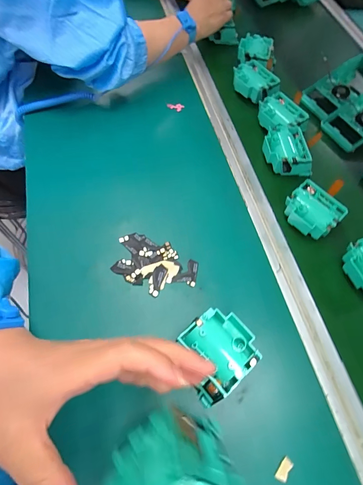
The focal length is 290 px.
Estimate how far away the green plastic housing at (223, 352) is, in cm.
30.6
